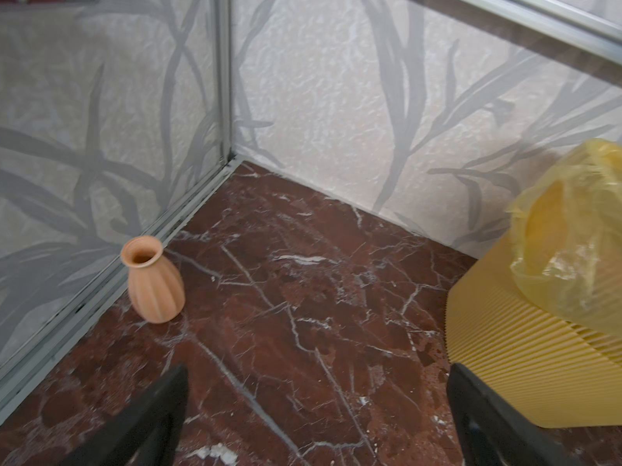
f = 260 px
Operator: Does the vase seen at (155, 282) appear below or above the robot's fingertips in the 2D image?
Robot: Above.
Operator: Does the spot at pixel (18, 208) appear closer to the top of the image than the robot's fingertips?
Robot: Yes.
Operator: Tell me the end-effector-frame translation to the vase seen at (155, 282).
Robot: Left 181 mm, down 95 mm and forward 184 mm.
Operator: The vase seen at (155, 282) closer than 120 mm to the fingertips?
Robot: No.
